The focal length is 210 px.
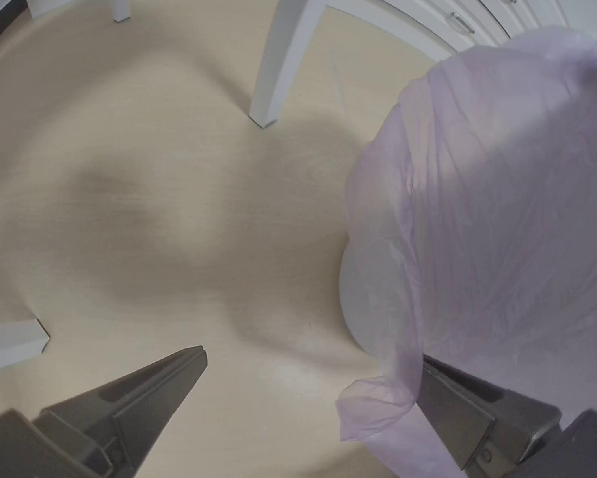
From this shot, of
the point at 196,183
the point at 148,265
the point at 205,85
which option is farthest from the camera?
the point at 205,85

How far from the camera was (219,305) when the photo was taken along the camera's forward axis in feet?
0.56

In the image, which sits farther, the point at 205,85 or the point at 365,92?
the point at 365,92

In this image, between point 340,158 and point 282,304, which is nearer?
point 282,304

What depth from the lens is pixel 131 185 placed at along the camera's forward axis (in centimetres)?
16.3

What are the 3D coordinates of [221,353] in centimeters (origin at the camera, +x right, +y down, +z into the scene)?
(-6.7, 9.9, 16.1)

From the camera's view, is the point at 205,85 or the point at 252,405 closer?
the point at 252,405

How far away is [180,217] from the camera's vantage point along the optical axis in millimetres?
174

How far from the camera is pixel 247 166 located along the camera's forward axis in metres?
0.21

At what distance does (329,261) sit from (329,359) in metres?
0.10

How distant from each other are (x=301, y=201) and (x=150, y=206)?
0.482ft

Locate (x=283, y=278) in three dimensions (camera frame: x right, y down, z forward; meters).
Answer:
(-0.014, 0.037, 0.195)

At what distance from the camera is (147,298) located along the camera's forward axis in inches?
5.91

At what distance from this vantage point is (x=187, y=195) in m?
0.18

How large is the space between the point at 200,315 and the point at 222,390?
0.07 metres

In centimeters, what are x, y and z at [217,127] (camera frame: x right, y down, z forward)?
(-8.7, -12.2, 20.5)

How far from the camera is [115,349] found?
0.426ft

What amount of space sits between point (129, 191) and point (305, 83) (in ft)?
0.87

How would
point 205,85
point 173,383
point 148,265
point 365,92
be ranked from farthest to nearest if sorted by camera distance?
1. point 365,92
2. point 205,85
3. point 148,265
4. point 173,383

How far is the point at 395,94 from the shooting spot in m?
0.34

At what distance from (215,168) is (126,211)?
3.72 inches

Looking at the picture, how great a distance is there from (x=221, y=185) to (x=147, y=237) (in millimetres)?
83

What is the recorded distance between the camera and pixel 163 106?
18.8 cm
